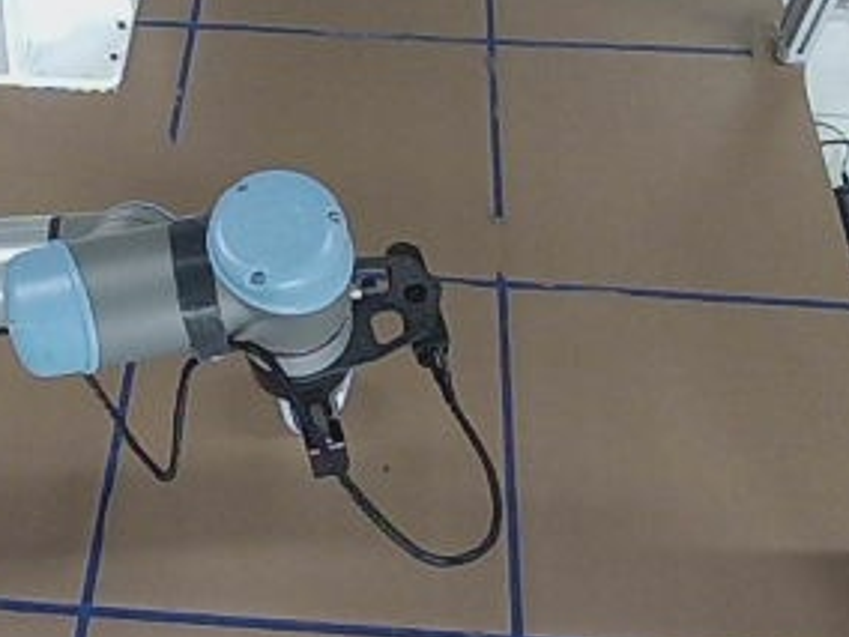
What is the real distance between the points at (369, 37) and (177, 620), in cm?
82.0
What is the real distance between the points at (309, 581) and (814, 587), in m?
0.477
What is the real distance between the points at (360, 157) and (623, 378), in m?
0.415
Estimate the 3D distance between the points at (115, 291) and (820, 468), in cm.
82.9
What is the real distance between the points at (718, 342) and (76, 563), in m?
0.717
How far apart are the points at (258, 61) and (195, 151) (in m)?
0.179
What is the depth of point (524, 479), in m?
1.097
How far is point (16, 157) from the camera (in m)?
1.347
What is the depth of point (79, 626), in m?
1.017
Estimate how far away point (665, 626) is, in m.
1.016
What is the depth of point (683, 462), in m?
1.114
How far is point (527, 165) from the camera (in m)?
1.343
